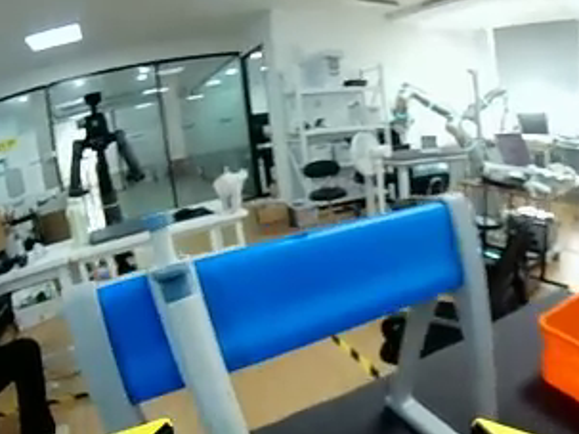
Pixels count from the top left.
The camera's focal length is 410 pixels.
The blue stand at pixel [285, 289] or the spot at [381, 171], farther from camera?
The spot at [381, 171].
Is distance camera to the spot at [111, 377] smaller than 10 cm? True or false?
False.
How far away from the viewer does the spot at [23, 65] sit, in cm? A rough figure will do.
About 432 cm.
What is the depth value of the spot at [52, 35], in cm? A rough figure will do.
About 361 cm.
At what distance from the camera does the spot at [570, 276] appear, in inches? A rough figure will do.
About 90 in.
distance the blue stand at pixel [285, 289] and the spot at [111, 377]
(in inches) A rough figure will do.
About 5 in.
